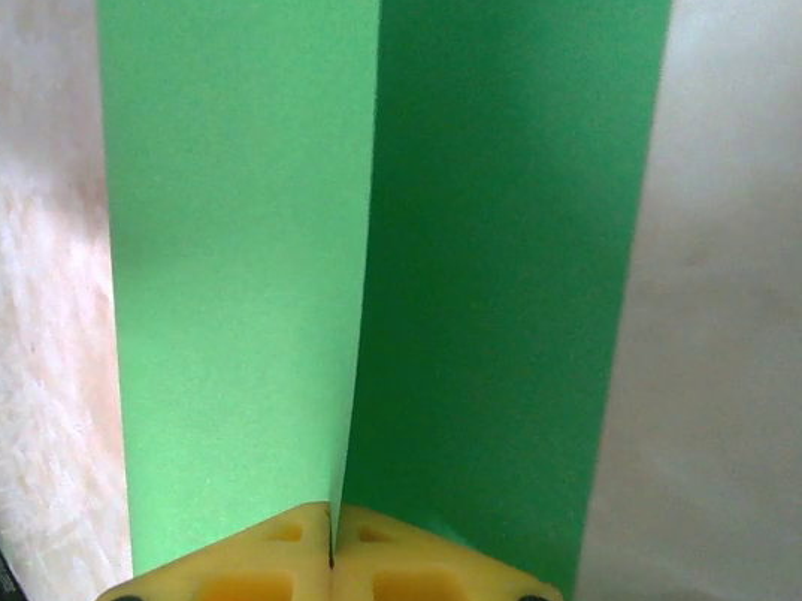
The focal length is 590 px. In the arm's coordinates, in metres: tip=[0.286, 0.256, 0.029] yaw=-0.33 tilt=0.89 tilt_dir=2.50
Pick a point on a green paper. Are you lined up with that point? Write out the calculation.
Green paper: at (518, 78)
Spot straight below the gripper: (410, 494)
Error right in the picture ≈ 0.018 m
Error up in the picture ≈ 0.068 m
Picture right, in the arm's axes = (cos(yaw), sin(yaw)) = (cos(-0.33), sin(-0.33)) = (0.946, -0.324)
Picture up, in the arm's axes = (-sin(yaw), cos(yaw)) = (0.324, 0.946)
Move = error right × picture right + error up × picture up = 0.018 × (0.946, -0.324) + 0.068 × (0.324, 0.946) = (0.039, 0.058) m
Goal = tip + move = (0.286, 0.256) + (0.039, 0.058) = (0.325, 0.314) m
Length of the move = √(0.039² + 0.058²) = 0.070 m
Lined up (within 0.02 m)? 0.070 ≥ 0.02, so no
